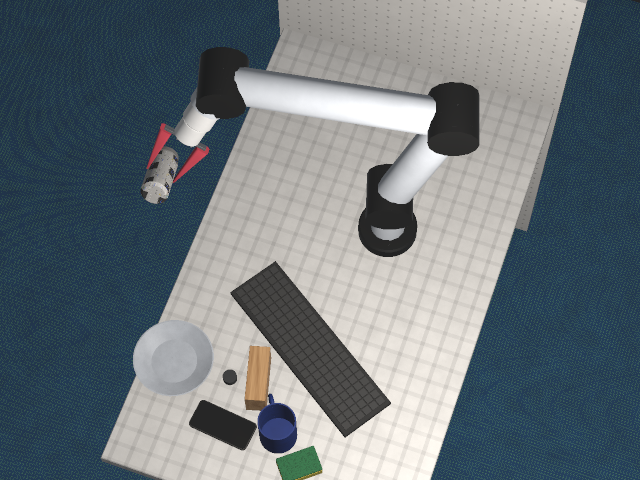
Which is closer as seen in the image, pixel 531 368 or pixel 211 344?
pixel 211 344

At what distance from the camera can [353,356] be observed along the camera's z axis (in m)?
3.56

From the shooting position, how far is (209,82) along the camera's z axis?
325.5cm

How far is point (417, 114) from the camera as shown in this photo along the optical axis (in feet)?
10.42

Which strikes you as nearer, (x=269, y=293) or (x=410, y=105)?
(x=410, y=105)

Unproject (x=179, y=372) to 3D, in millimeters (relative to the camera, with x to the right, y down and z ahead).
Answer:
(-317, 299, 3558)

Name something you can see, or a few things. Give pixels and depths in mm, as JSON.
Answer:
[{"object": "mug", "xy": [277, 427], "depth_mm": 3502}, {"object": "phone", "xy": [222, 425], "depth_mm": 3501}]

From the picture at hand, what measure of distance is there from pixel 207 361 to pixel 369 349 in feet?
1.21

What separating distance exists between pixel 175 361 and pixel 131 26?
153.1cm

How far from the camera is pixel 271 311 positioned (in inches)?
142.00

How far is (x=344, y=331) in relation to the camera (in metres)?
3.60

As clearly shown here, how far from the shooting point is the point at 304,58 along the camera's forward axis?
390.0 cm

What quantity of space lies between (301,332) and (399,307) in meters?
0.23

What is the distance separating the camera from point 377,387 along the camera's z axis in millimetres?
3528

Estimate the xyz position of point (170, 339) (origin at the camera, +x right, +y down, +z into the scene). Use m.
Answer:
(-0.340, 0.227, 3.591)

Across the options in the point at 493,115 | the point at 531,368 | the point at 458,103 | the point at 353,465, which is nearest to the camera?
the point at 458,103

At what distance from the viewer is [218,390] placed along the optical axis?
354.4cm

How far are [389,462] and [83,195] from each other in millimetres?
1485
